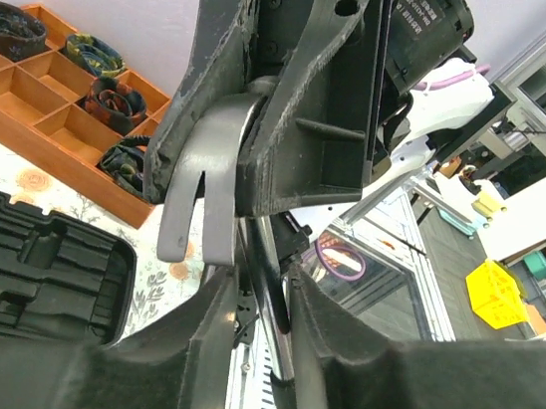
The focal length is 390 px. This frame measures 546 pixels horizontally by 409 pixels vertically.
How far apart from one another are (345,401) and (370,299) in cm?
90.5

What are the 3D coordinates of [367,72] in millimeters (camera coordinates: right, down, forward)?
(34, -48, 143)

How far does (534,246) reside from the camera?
11.280ft

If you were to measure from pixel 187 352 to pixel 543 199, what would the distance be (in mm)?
4279

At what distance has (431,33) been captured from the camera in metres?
0.212

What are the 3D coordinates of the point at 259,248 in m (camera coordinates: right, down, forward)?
(-0.004, 0.013, 0.118)

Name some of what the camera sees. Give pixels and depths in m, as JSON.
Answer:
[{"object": "thin dark bar", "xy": [271, 295], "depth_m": 0.121}]

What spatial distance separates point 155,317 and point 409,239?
0.743 metres

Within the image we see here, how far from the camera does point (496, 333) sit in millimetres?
2896

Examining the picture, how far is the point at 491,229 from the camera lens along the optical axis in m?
3.795

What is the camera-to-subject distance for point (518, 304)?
2.949m

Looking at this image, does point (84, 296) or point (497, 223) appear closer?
point (84, 296)

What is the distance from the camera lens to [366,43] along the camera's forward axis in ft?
0.465

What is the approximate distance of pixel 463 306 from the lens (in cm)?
287.8

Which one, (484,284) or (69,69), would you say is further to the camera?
(484,284)

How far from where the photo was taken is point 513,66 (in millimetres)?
662

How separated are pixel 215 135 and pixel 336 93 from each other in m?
0.070

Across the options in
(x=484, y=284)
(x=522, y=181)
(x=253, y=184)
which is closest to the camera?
(x=253, y=184)
